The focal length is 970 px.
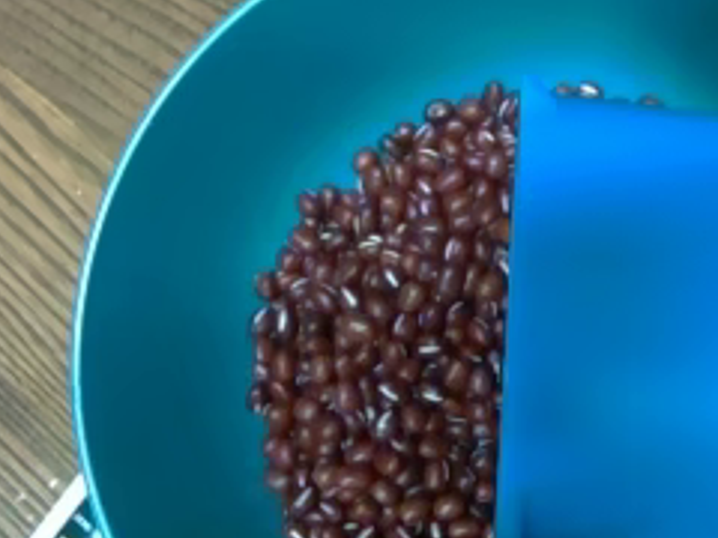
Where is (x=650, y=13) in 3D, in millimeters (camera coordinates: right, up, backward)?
(62, 54, -198)

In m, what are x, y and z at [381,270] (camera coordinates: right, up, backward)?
(0.006, 0.000, -0.226)

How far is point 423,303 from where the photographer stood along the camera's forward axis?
0.733 feet

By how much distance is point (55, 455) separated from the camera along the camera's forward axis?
0.31 metres

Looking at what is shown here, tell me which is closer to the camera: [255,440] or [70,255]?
[255,440]

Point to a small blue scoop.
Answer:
(713, 366)

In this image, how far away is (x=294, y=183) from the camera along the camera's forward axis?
237mm

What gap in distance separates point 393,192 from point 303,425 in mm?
58

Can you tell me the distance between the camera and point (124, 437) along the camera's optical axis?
20.1 centimetres

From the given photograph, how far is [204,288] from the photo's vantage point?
22.6cm

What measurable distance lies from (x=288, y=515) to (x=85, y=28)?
0.580ft

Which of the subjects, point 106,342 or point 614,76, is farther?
point 614,76

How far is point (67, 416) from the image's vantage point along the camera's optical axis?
30.8cm

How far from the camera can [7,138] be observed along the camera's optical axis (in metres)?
0.32

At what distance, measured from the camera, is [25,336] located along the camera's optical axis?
31.5 centimetres

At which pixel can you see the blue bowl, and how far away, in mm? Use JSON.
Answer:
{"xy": [175, 189], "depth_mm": 209}

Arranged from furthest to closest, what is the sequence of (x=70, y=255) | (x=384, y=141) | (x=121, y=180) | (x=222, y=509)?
(x=70, y=255) → (x=384, y=141) → (x=222, y=509) → (x=121, y=180)

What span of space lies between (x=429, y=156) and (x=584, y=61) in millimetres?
43

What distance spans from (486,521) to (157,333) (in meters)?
0.08
